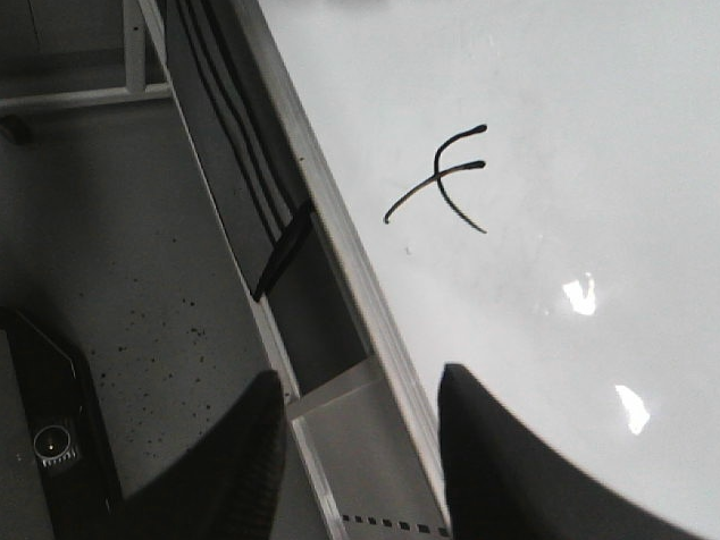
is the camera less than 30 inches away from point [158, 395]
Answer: nope
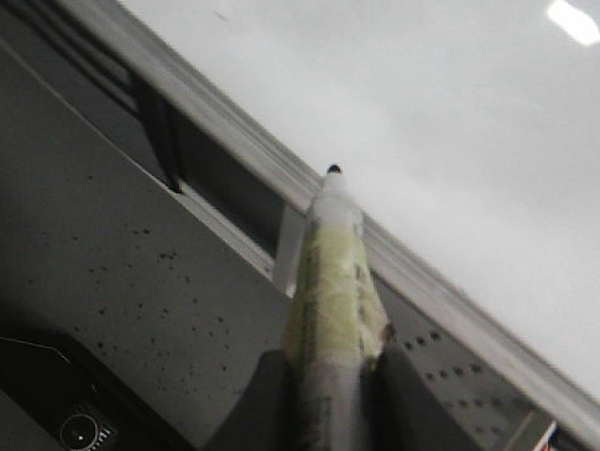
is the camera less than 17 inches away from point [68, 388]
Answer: nope
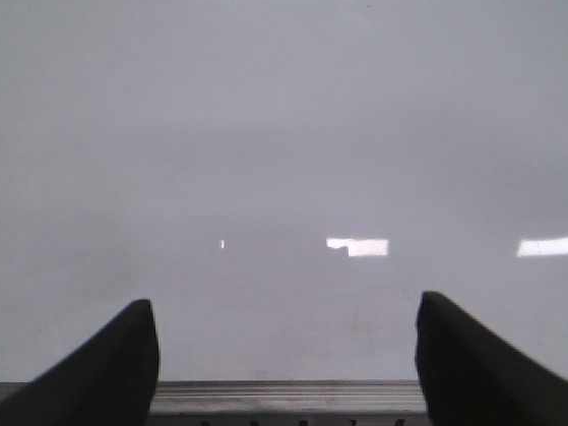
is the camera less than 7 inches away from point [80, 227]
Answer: nope
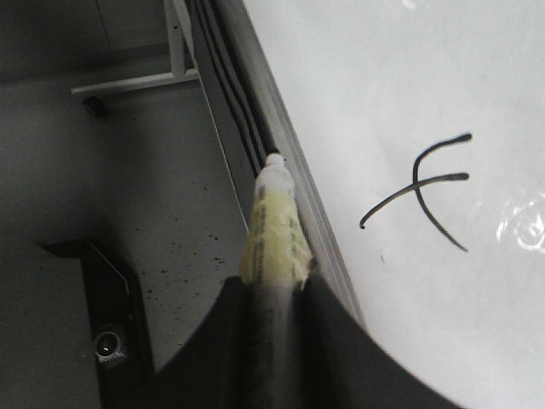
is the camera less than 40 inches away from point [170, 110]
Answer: nope
